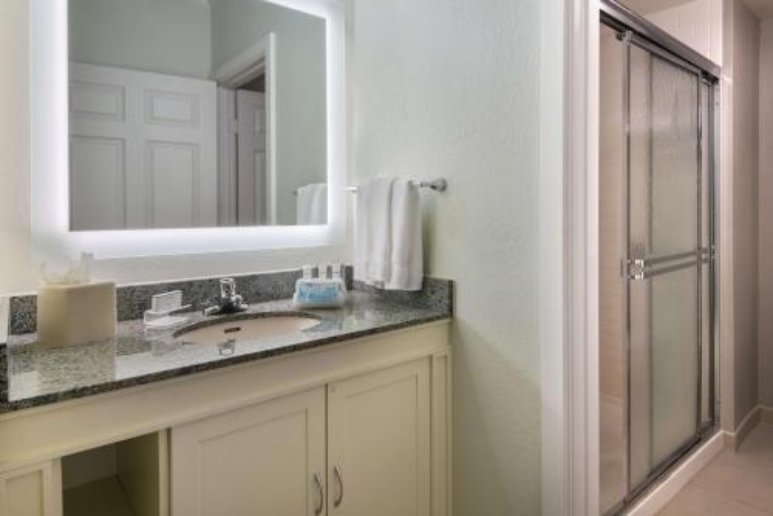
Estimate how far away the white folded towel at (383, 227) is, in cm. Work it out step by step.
Opposite edges: (388, 176), (388, 290)
Physical span ≈ 35.7 cm
Span in pixels = 290 - 176 = 114 px
Focal length ≈ 520 px
Distance from the camera = focal length * physical span / span in pixels = 520 * 35.7 / 114 = 162.8 cm
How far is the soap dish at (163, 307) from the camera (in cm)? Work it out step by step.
Opposite edges: (143, 317), (188, 317)
Physical span ≈ 12.5 cm
Span in pixels = 188 - 143 = 45 px
Distance from the camera = focal length * physical span / span in pixels = 520 * 12.5 / 45 = 144.4 cm
